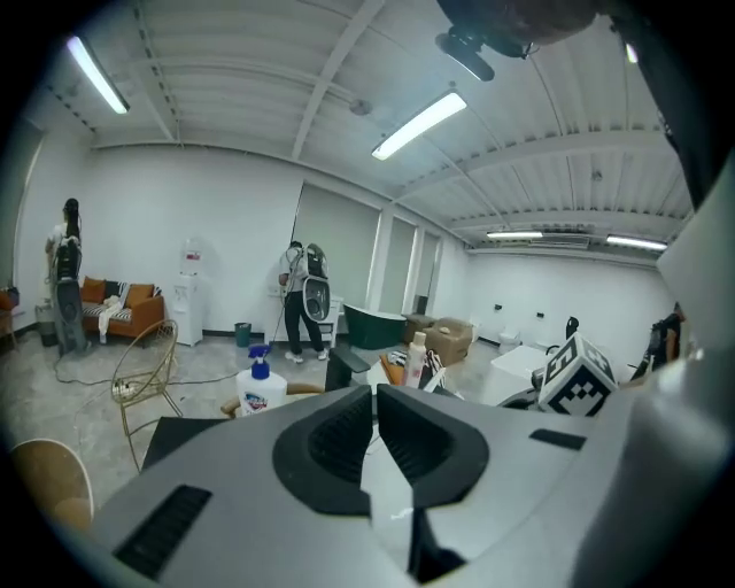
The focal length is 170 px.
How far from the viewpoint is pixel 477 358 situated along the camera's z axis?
289.5 cm

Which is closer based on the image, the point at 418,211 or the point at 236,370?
the point at 236,370

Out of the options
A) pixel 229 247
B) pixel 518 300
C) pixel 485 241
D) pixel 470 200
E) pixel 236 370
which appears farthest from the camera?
pixel 485 241

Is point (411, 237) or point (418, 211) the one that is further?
point (411, 237)

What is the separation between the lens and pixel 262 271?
2.28 m

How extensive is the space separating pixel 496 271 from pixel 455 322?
2.65m

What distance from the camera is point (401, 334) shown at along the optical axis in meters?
3.09

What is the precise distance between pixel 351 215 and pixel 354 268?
96.4cm

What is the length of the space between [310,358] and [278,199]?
2336mm

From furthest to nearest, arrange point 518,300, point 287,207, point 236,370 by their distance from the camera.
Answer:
point 518,300 > point 287,207 > point 236,370

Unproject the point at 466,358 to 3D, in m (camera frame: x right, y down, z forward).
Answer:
(1.783, 1.172, 2.854)

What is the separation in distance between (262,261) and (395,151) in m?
2.24

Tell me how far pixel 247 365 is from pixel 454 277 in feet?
15.96

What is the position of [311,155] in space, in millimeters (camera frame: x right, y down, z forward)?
(-860, -2069, 2077)

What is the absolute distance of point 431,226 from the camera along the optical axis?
12.548 feet

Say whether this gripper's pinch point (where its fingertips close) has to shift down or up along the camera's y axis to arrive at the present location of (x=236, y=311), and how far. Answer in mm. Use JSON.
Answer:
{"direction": "down", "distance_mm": 183}

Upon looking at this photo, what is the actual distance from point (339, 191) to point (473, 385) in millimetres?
3620

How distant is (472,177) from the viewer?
6.659 feet

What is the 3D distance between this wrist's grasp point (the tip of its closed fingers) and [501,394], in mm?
1691

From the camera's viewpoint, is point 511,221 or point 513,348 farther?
point 513,348

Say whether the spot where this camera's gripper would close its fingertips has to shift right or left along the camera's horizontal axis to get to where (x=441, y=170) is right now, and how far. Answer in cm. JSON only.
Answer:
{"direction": "right", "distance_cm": 102.8}

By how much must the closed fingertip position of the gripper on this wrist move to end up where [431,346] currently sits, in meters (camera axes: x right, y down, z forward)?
(0.969, 0.760, 2.517)

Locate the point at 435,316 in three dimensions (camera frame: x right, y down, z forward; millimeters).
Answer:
(1709, 545, 4331)

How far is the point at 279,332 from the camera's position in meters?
2.08

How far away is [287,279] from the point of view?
191.7 cm

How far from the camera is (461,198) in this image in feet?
8.71

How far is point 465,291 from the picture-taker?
485.4cm
